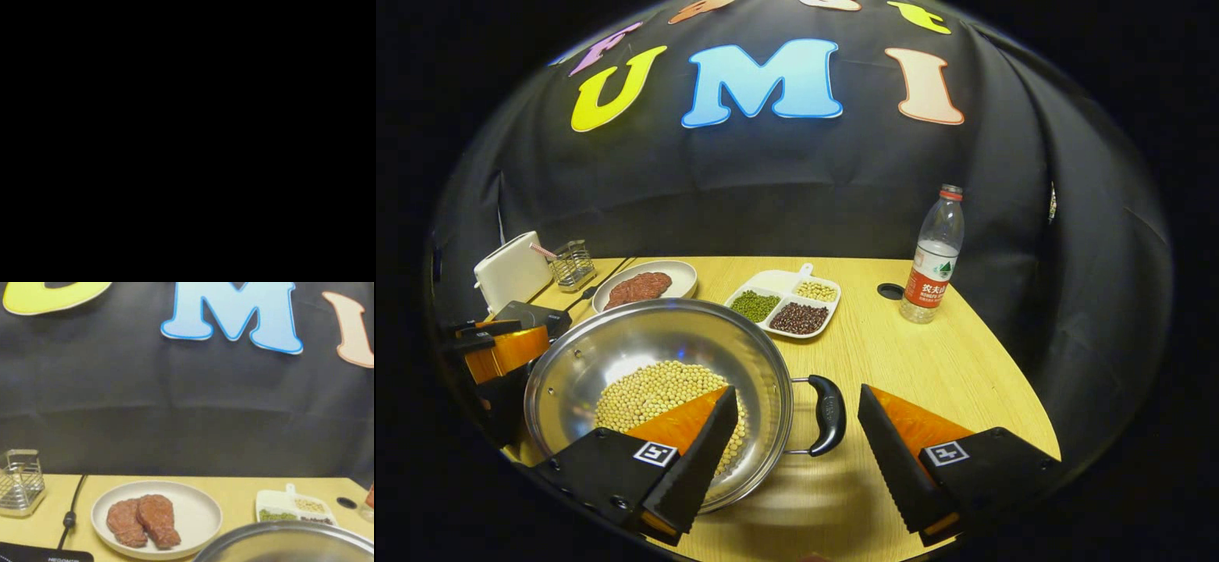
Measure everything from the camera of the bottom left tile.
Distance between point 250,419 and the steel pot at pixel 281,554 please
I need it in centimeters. Somewhere around 42.9 cm.
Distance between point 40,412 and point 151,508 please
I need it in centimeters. Somewhere around 39.6 cm.
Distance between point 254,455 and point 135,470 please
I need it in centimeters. Somewhere around 32.5 cm.
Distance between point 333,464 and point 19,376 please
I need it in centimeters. Somewhere around 95.3 cm.
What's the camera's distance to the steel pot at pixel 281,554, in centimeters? Roughly 24.4 cm from the viewpoint.
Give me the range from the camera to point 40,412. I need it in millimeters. Depth: 528 mm.
